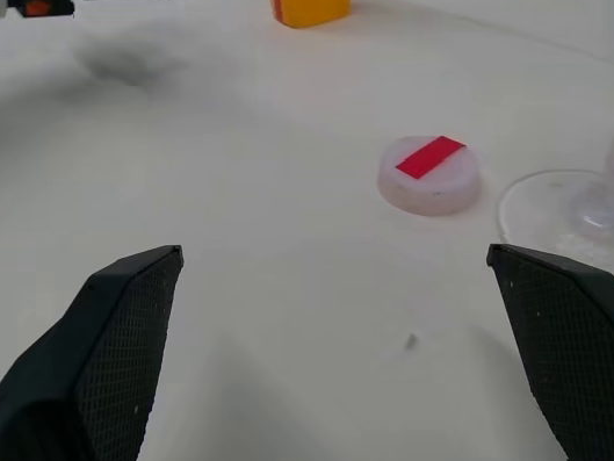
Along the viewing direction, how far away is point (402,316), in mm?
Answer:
roughly 141 mm
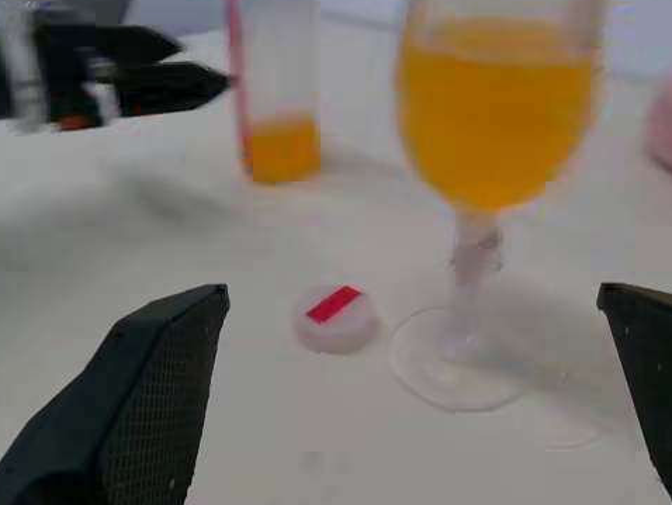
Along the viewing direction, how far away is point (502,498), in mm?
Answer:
roughly 190 mm
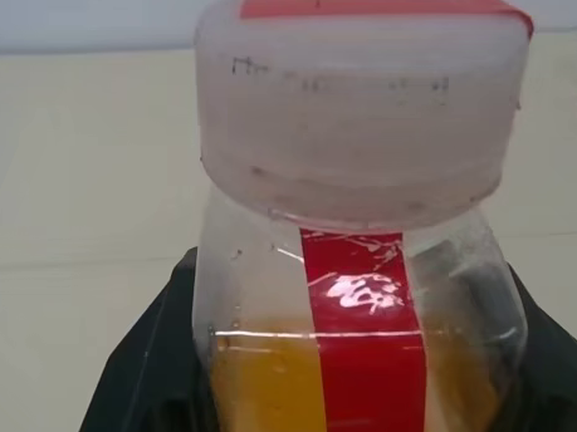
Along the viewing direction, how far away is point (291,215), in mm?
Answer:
roughly 62 mm
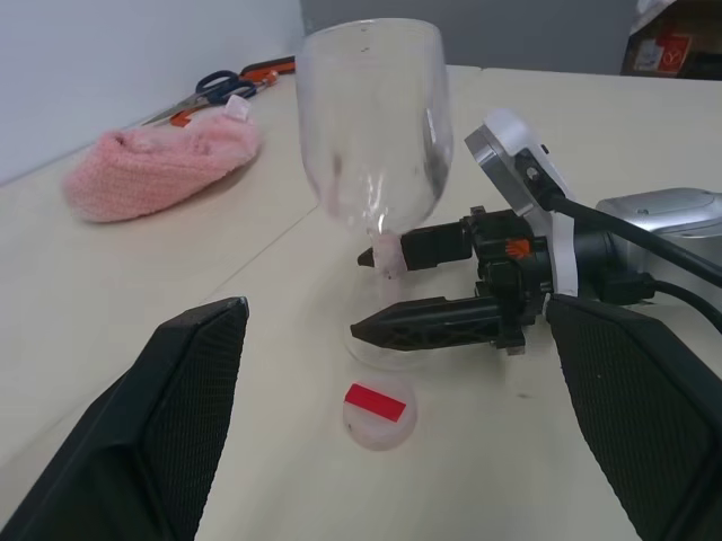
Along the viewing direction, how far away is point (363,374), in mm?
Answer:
roughly 253 mm
